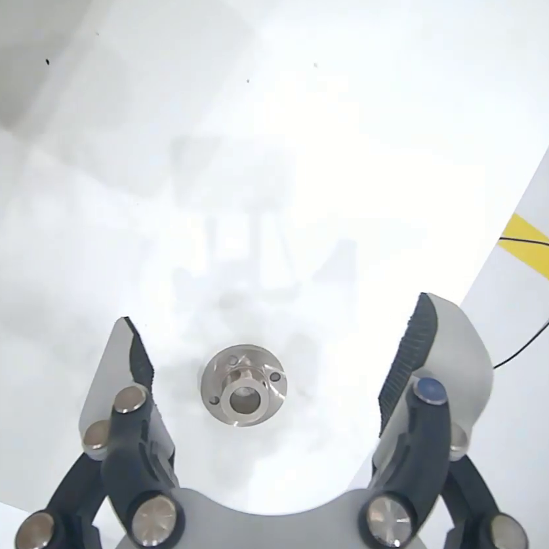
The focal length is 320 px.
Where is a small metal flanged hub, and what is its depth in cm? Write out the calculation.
Position in the image: (244, 381)
Opposite edges: (201, 385), (286, 385)
Apparent size = 286 − 201 = 85 px
Real size ≈ 5.4 cm
Depth = focal length × real size / apparent size = 320 × 5.4 / 85 = 20.3 cm
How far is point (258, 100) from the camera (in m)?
0.175
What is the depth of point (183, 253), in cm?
18.7
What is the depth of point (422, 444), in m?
0.071
